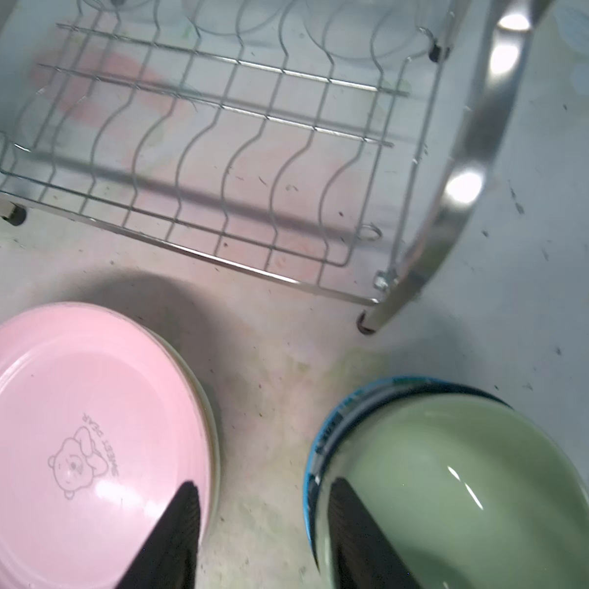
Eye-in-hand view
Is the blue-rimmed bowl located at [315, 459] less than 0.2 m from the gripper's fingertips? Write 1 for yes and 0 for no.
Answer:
1
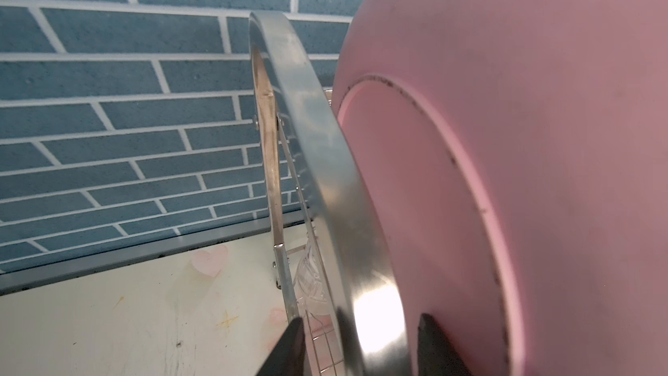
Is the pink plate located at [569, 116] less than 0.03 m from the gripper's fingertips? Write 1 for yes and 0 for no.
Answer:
0
